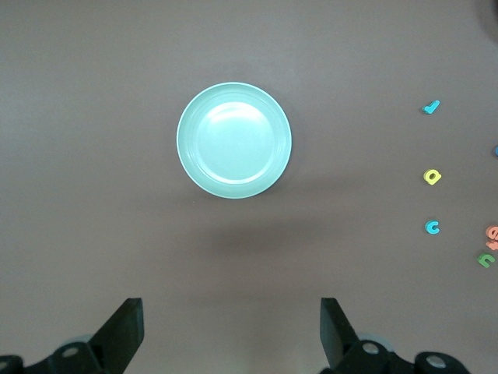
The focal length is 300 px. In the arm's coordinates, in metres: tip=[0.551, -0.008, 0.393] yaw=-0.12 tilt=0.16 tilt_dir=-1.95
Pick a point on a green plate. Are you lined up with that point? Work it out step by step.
Green plate: at (233, 139)
Spot straight below the gripper: (254, 173)
Gap right in the picture ~ -0.036 m
Gap up in the picture ~ 0.059 m
Picture right, in the arm's axes = (cos(yaw), sin(yaw)) = (cos(-0.12), sin(-0.12)) = (0.993, -0.120)
Picture up, in the arm's axes = (-sin(yaw), cos(yaw)) = (0.120, 0.993)
Move = gap right * picture right + gap up * picture up = -0.036 * (0.993, -0.120) + 0.059 * (0.120, 0.993) = (-0.029, 0.063) m
Target = tip + move = (0.551, -0.008) + (-0.029, 0.063) = (0.522, 0.055) m
Length of the move = sqrt((-0.029)**2 + 0.063**2) = 0.069 m
Lined up (within 0.02 m)? 0.069 >= 0.02, so no
